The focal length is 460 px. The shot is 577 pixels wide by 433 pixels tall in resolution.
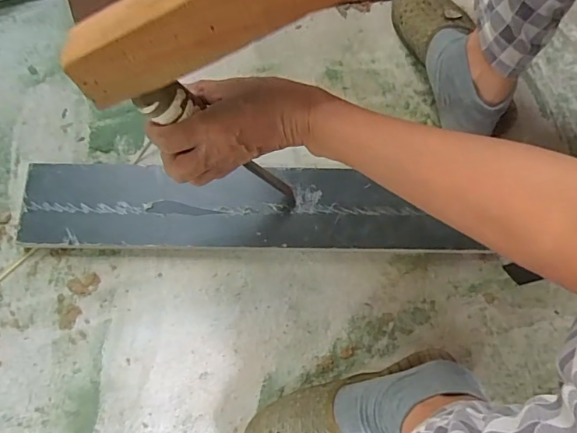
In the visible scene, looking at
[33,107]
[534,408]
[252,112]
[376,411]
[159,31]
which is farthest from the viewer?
[33,107]

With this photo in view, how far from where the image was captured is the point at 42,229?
0.511 metres

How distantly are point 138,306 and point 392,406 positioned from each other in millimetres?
288

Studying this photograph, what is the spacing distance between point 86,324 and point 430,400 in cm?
35.8

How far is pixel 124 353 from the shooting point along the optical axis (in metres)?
0.492

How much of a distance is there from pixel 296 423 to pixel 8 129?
1.571 feet

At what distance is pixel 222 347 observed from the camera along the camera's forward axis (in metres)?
0.496

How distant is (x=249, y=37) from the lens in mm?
290

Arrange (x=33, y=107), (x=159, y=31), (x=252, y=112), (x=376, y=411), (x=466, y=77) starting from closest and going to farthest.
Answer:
(x=159, y=31)
(x=252, y=112)
(x=376, y=411)
(x=466, y=77)
(x=33, y=107)

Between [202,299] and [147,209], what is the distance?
11.7cm

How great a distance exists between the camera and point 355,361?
1.612 feet

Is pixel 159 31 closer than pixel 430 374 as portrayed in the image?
Yes

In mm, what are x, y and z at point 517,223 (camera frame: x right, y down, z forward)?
(123, 4, 249)

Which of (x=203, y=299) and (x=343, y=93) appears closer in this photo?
(x=203, y=299)

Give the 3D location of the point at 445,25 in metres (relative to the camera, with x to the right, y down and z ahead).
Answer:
(0.186, -0.227, 0.550)

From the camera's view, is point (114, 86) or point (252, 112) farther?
point (252, 112)

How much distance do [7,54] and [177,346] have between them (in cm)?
43.8

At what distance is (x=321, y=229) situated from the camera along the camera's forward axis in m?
0.514

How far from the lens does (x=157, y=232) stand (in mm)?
509

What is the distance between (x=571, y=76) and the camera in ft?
1.970

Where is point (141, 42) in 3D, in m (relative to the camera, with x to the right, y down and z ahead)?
(-0.089, -0.105, 0.279)

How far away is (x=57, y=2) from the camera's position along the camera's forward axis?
0.620 metres

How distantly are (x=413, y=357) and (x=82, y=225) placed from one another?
38.2cm
